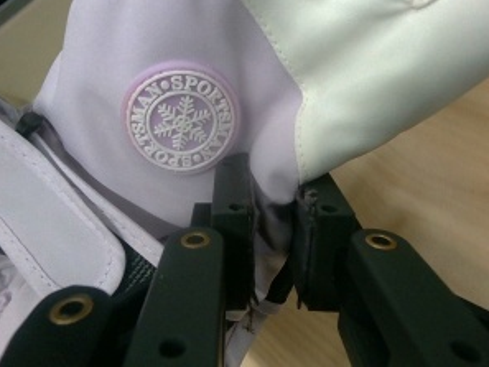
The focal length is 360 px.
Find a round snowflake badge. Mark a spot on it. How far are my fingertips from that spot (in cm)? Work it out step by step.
Where the fingertips would meet: pixel (259, 190), depth: about 11.2 cm
Round snowflake badge: pixel (181, 106), depth: about 9.2 cm
Forward = object depth - fingertip depth = 9.2 - 11.2 = -2.0 cm
Right of the fingertips: about -2.2 cm
Down from the fingertips: about -2.3 cm
Straight-line distance = sqrt(forward^2 + right^2 + down^2) = sqrt((-2.0)^2 + (-2.2)^2 + (-2.3)^2) = 3.8 cm
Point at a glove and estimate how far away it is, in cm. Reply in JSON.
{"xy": [282, 66], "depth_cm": 8.9}
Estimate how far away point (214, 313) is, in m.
0.053
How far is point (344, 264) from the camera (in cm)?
7.7
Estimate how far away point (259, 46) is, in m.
0.088
